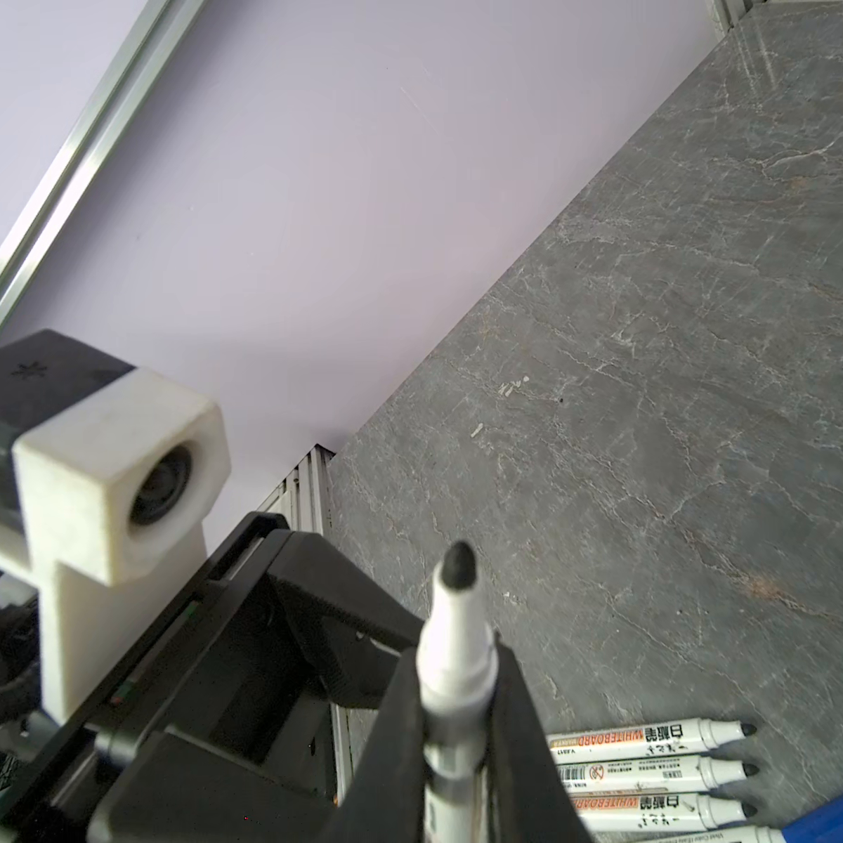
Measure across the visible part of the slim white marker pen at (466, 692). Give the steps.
Actual span ≈ 1.1 cm
Endpoints: (421, 692), (493, 692)
Apparent span = 493 - 421 = 72 px
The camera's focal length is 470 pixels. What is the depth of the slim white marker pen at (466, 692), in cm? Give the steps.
Depth = focal length · actual span / apparent span = 470 · 1.1 / 72 = 7.2 cm
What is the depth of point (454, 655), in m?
0.070
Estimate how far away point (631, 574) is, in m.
0.312
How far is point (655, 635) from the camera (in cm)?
28.7
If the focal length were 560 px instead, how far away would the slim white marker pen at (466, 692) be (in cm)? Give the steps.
Depth = focal length · actual span / apparent span = 560 · 1.1 / 72 = 8.6 cm
